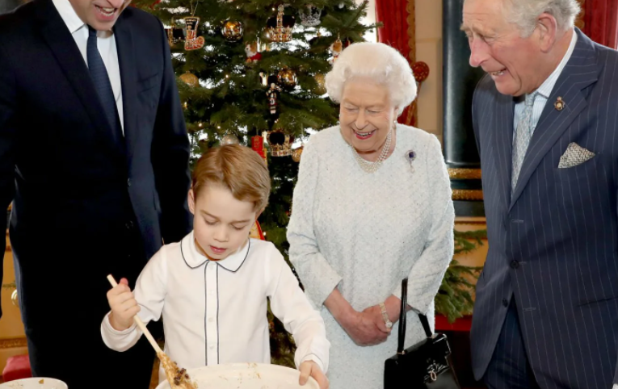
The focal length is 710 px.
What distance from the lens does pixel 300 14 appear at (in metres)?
3.50

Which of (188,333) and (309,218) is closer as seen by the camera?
(188,333)

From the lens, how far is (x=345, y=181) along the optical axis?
2.29 m

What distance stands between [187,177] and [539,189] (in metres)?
0.98

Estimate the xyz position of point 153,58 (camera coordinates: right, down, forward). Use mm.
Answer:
(-436, -382, 1991)

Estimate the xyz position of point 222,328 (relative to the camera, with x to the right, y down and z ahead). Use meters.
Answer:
(-0.21, 0.32, 1.73)

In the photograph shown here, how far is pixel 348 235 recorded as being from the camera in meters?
2.27

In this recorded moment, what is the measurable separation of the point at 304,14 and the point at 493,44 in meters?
1.91

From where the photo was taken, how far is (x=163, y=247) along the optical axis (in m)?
1.79

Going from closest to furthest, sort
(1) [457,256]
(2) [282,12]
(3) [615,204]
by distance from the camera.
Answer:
(3) [615,204] → (2) [282,12] → (1) [457,256]

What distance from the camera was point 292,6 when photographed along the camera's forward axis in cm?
347

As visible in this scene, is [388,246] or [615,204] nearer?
[615,204]

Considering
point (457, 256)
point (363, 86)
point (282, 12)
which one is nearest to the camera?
point (363, 86)

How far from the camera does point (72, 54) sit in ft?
5.91

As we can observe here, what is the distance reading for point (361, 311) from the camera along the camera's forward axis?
2286mm

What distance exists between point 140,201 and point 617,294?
1210mm

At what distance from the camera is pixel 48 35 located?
1.80 m

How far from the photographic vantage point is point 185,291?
1.73 metres

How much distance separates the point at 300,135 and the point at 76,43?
5.45 feet

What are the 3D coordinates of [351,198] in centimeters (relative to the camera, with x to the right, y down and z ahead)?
(13, 1, 228)

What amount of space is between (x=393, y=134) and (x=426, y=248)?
0.38 m

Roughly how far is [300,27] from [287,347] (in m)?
1.70
